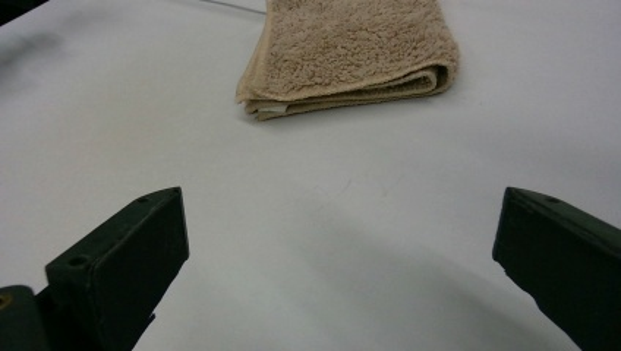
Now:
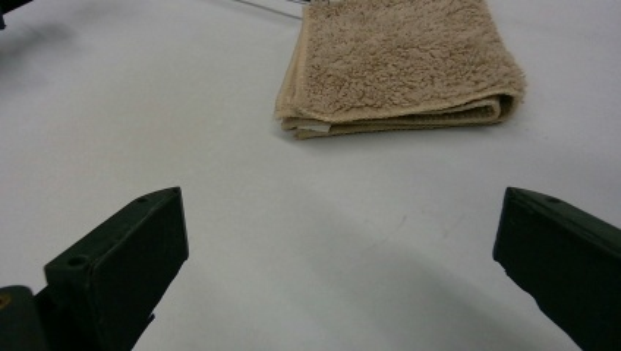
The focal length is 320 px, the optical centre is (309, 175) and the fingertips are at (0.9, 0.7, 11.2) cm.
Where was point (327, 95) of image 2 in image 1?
[283, 77]
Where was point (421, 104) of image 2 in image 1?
[364, 79]
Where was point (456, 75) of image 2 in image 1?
[398, 52]
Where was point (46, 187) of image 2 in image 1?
[36, 182]
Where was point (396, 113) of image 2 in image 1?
[342, 88]
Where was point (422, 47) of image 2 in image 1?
[370, 29]
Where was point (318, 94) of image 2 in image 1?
[275, 78]
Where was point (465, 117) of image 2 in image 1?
[406, 89]
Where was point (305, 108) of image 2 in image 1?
[261, 90]
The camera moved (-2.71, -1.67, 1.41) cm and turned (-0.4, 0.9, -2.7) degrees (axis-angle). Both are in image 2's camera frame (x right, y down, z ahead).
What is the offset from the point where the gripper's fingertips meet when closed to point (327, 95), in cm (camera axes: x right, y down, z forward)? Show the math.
Same point in image 1: (283, 77)
Lens distortion: small
Corrected for the turn = (283, 77) rotated by (0.4, -0.9, 2.7) degrees = (283, 73)
Shift in x = 283 - 327 = -44 px
Pixels from centre = 283 - 309 = -26 px
Depth = (focal length × move right - pixels from centre × move ahead) / shift = (320 × (-2.71) - (-26) × 1.41) / (-44) = (-867.2 - (-36.66)) / (-44) = -830.54 / (-44) = 18.9 cm
Right of the camera = (x - centre x) × depth / focal length = (327 - 309) × 18.9 / 320 = 1.1 cm
Down from the camera = (y - centre y) × depth / focal length = (95 - 175) × 18.9 / 320 = -4.7 cm
From the fingertips = (right, down, depth) - fingertips = (1.1, -4.7, 18.9) - (0.9, 0.7, 11.2) = (0.2, -5.4, 7.7) cm
If I closed now, would that point be between the fingertips? no
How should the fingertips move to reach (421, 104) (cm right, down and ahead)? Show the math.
Same point in image 1: (364, 79)
Lens distortion: small
Corrected for the turn = (364, 79) rotated by (0.4, -0.9, 2.7) degrees = (363, 79)
Shift in x = 363 - 421 = -58 px
Pixels from centre = 363 - 309 = 54 px
Depth = (focal length × move right - pixels from centre × move ahead) / shift = (320 × (-2.71) - 54 × 1.41) / (-58) = (-867.2 - 76.14) / (-58) = -943.34 / (-58) = 16.3 cm
Right of the camera = (x - centre x) × depth / focal length = (421 - 309) × 16.3 / 320 = 5.7 cm
Down from the camera = (y - centre y) × depth / focal length = (104 - 175) × 16.3 / 320 = -3.6 cm
From the fingertips = (right, down, depth) - fingertips = (5.7, -3.6, 16.3) - (0.9, 0.7, 11.2) = (4.8, -4.3, 5.1) cm
If I closed now, would that point be between the fingertips? no
